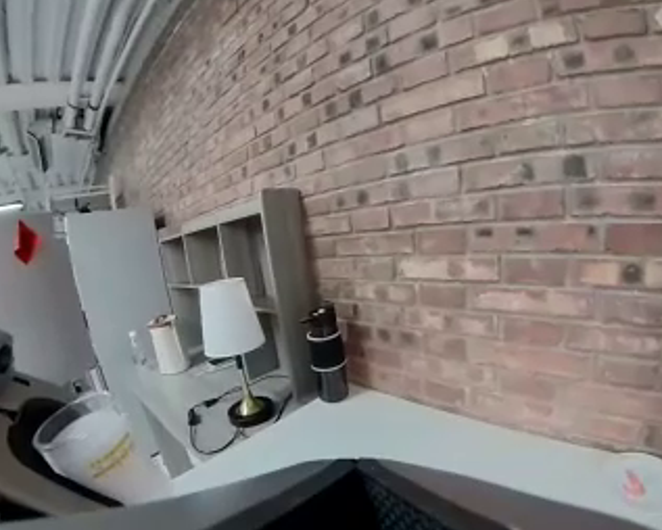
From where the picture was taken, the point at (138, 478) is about 5.3 inches away.
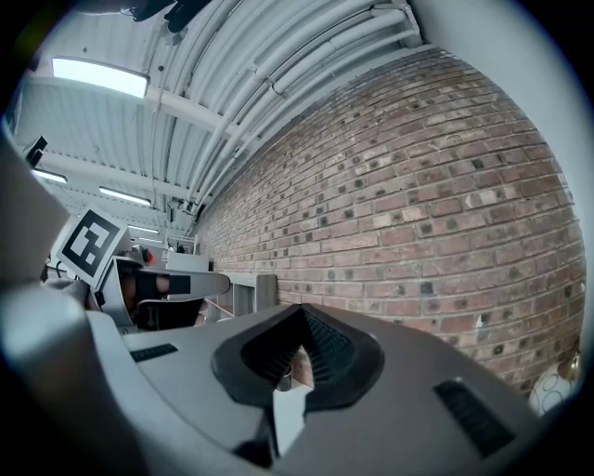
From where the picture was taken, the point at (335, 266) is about 21.3 inches away.
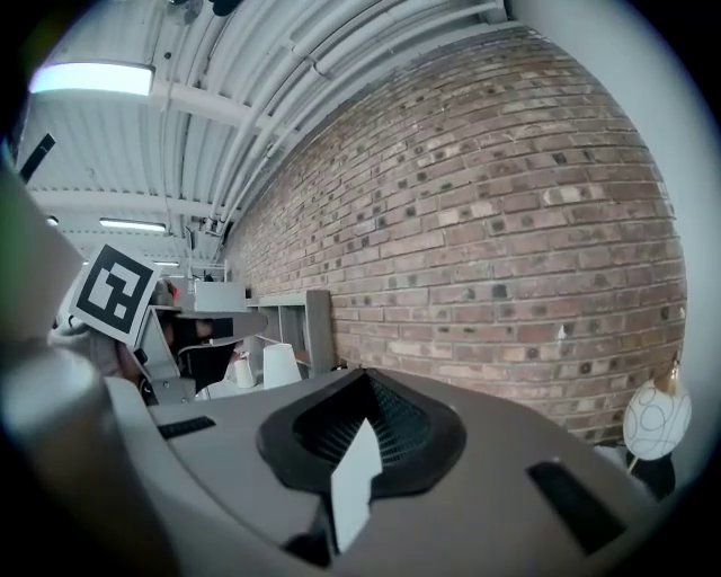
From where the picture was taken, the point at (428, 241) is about 20.3 inches away.
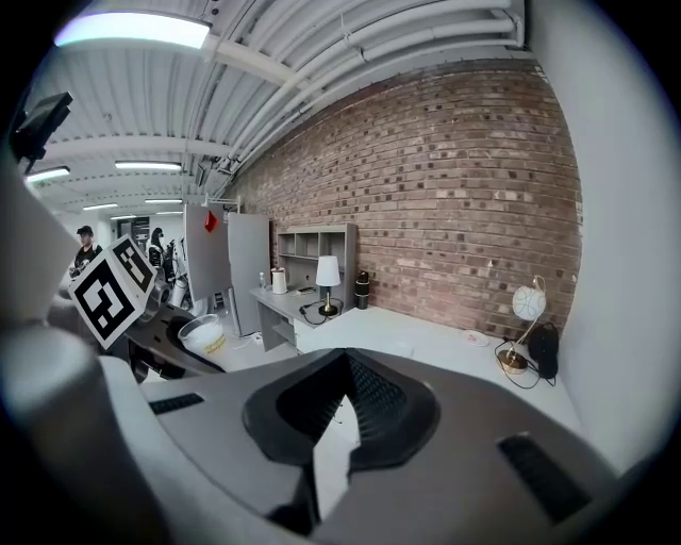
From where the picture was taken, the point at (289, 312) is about 40.3 inches away.
